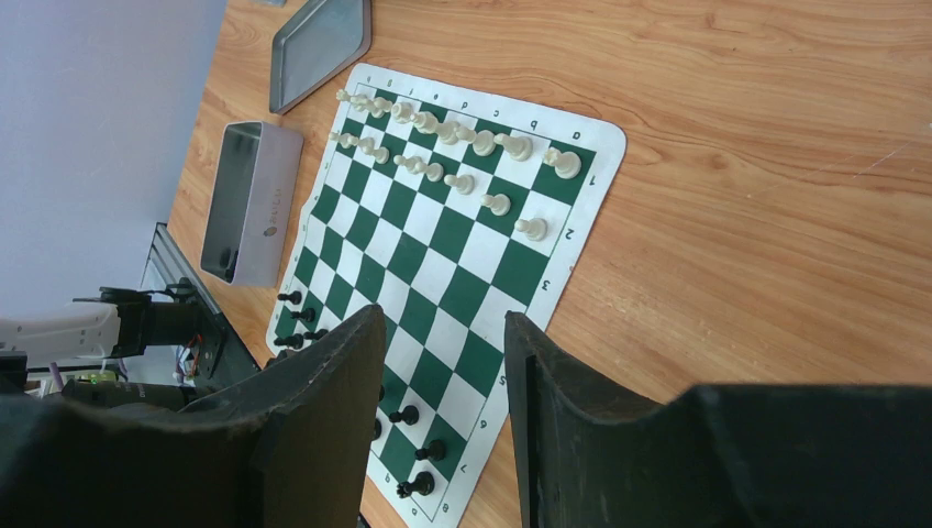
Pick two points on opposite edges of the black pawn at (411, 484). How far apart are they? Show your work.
Real span ≈ 2.8 cm
Edge pixels: (398, 487), (433, 481)
Span in pixels = sqrt((433 - 398)^2 + (487 - 481)^2) = 36 px
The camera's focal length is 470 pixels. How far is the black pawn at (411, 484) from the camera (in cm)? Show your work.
Depth = focal length * real span / span in pixels = 470 * 2.8 / 36 = 36.6 cm
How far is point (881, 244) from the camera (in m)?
0.207
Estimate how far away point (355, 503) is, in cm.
10.9
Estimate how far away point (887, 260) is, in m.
0.205
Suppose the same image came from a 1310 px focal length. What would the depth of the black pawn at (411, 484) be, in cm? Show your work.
Depth = focal length * real span / span in pixels = 1310 * 2.8 / 36 = 101.9 cm
